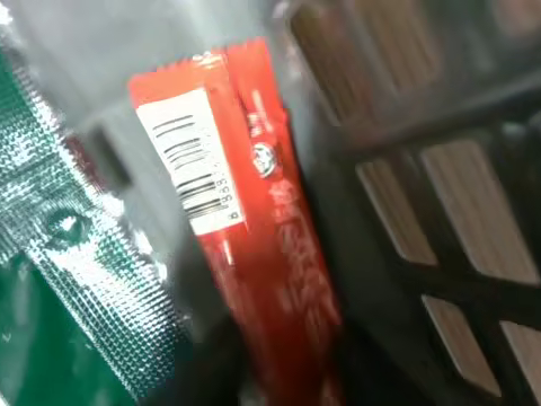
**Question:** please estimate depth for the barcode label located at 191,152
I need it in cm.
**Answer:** Around 8.0cm

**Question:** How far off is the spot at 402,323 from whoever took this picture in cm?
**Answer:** Around 10.0cm

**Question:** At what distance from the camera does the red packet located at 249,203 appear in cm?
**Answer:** Around 8.2cm

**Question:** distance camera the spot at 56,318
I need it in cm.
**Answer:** Around 8.6cm

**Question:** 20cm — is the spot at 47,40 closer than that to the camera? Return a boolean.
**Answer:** True

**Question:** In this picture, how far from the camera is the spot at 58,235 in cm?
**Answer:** Around 8.6cm

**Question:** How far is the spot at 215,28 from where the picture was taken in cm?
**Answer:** Around 8.8cm

